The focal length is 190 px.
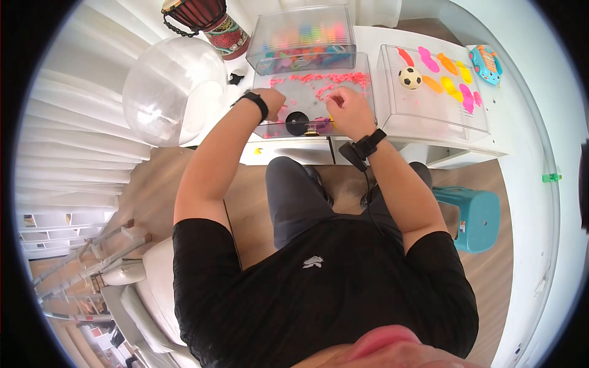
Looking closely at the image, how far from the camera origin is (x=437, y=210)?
314 millimetres

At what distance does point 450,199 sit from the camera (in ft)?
2.41

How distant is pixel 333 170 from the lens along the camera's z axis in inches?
47.10

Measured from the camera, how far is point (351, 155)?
1.299 ft

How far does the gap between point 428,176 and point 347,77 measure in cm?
47.6

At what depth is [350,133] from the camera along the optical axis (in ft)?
1.16

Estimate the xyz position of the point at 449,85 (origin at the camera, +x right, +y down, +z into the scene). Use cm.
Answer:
(39.6, -27.8, 34.6)

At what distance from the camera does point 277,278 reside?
0.25m

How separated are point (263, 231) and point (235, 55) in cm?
113.1

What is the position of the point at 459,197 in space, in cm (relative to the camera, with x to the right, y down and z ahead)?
(75.7, 5.3, 69.7)

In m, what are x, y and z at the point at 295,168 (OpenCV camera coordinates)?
(-0.035, -0.067, 0.701)

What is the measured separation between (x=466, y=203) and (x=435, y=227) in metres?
0.61

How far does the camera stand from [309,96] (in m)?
0.54

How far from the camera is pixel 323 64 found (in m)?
0.53

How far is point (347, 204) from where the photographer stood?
1125 millimetres

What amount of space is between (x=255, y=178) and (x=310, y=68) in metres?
0.90

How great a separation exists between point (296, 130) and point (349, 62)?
303mm
